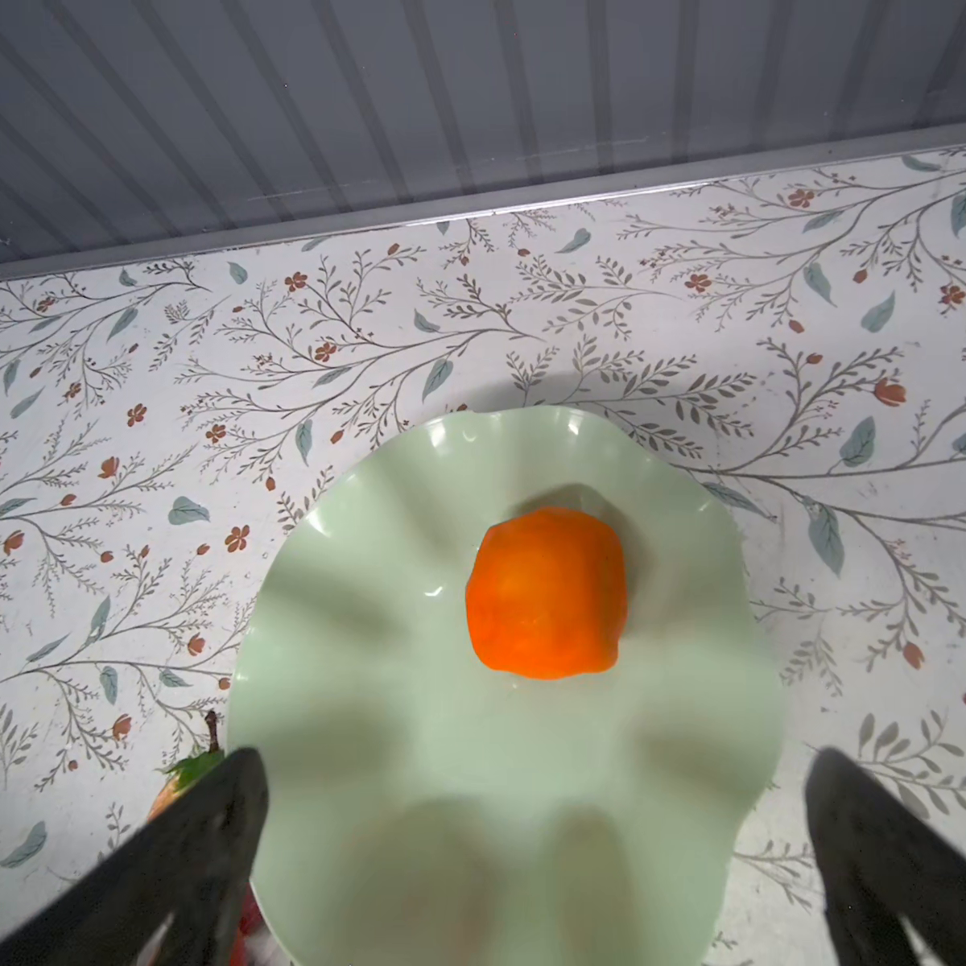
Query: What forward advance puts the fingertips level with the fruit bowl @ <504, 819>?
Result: Around 91 mm forward.
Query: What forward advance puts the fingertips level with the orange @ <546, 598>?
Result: Around 111 mm forward.
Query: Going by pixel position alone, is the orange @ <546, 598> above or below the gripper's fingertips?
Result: The orange @ <546, 598> appears above the gripper's fingertips in the image.
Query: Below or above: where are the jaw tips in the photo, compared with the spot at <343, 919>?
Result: The jaw tips appear above the spot at <343, 919> in the photo.
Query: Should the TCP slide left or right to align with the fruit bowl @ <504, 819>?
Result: It's left for the fruit bowl @ <504, 819>.
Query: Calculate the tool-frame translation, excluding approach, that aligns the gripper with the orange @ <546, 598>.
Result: It's 5 mm right and 53 mm down.
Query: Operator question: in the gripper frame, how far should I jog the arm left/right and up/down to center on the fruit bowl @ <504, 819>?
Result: It's 14 mm left and 156 mm down.
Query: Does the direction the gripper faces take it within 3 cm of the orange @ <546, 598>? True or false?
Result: False
